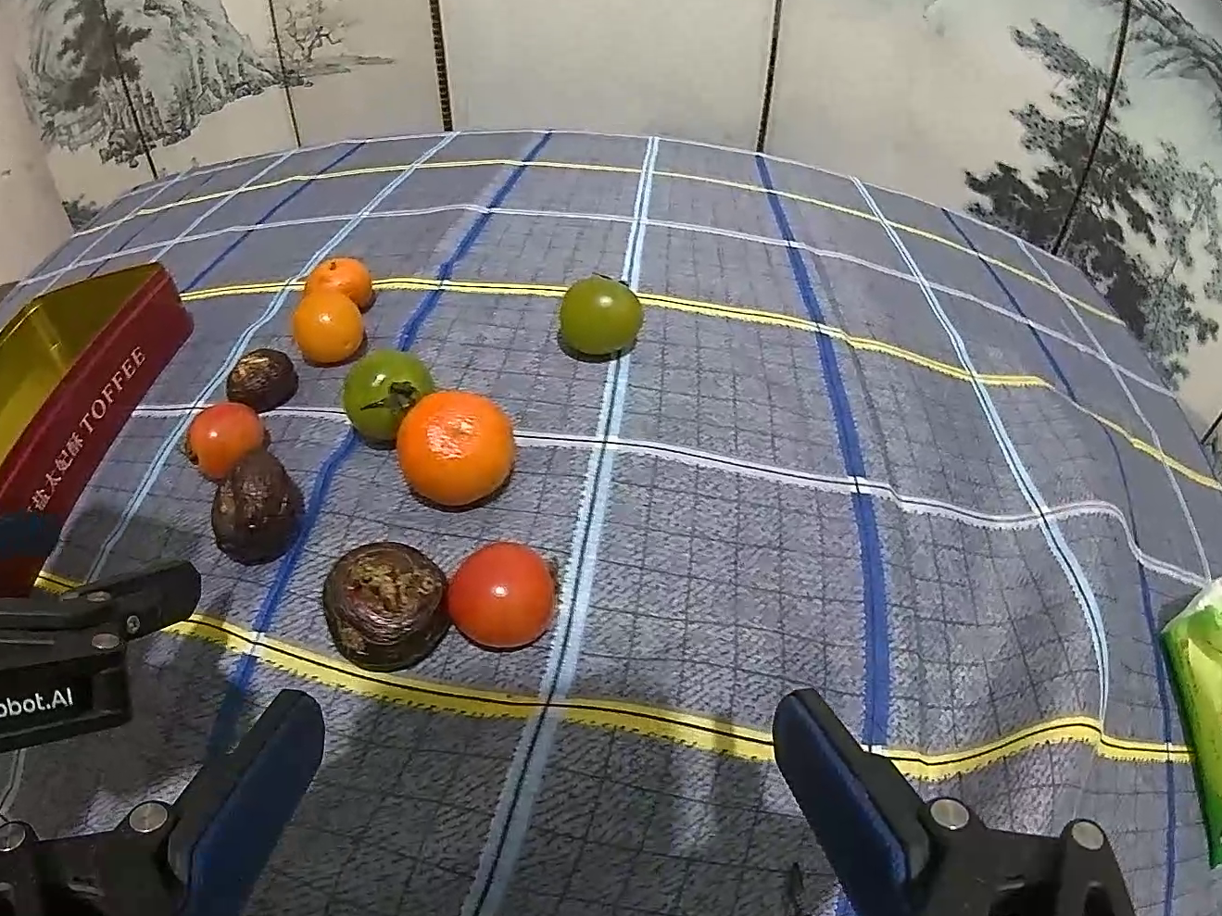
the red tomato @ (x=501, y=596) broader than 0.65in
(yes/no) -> yes
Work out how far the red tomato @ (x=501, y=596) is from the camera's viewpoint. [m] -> The distance from the camera to the red tomato @ (x=501, y=596) is 0.159m.
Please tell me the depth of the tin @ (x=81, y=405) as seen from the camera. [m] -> The distance between the lens and the tin @ (x=81, y=405) is 0.213m.
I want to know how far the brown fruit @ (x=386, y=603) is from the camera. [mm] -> The brown fruit @ (x=386, y=603) appears at a camera distance of 159mm.
